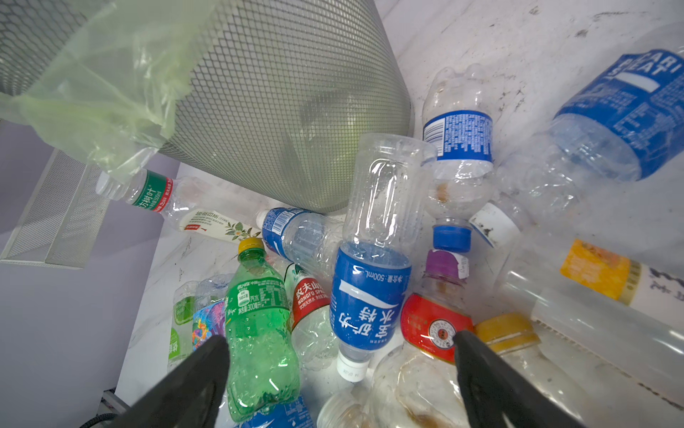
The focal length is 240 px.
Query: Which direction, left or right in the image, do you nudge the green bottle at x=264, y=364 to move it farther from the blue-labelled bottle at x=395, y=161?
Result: Left.
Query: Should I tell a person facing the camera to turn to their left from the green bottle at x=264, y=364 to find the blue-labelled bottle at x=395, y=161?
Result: Yes.
